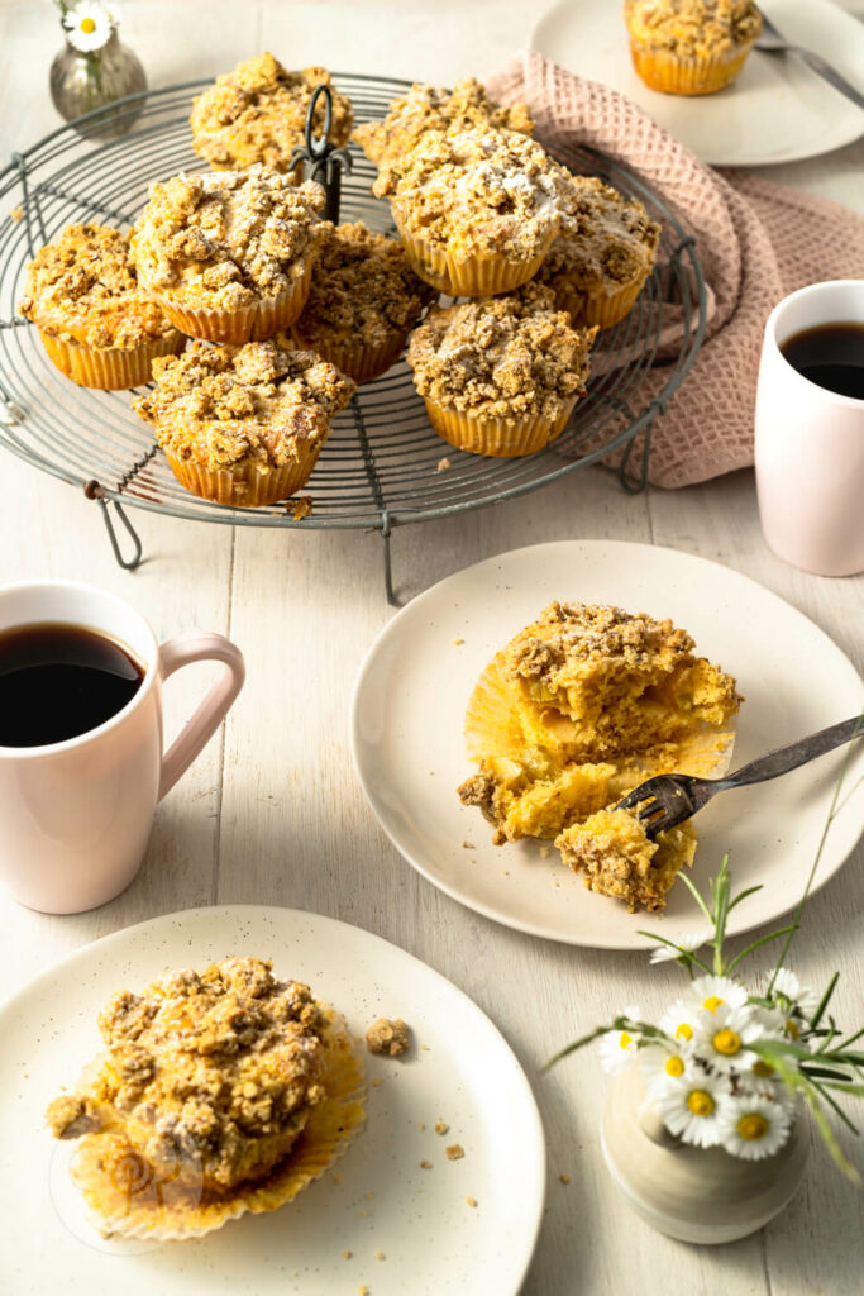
<question>Which is the more faraway one, the silver metal vase at <98, 87> or the muffin on plate at <209, 1099>?</question>
<answer>The silver metal vase.</answer>
<question>please estimate depth for the pleated cupcake wrapper at <238, 1200>
(in centimeters) Round it.</question>
<answer>60 centimetres.</answer>
<question>Range to the small ceramic vase at <693, 1173>? (in centimeters) Round it.</question>
<answer>58 centimetres.</answer>
<question>Can you estimate how far the small ceramic vase at <693, 1173> is from the spot at <272, 138>? (in centimeters) Round it.</question>
<answer>46 centimetres.</answer>
<question>Length of the straight line joining the muffin on plate at <209, 1099> and the silver metal vase at <98, 87>? (in centimeters) Round it.</question>
<answer>57 centimetres.</answer>
<question>Say the depth of the spot at <549, 878>. (in centimeters) Round it.</question>
<answer>69 centimetres.</answer>
<question>Which of the spot at <272, 138> and the mug handle at <209, 704> is at the front, depth-wise?</question>
<answer>The mug handle at <209, 704>.</answer>
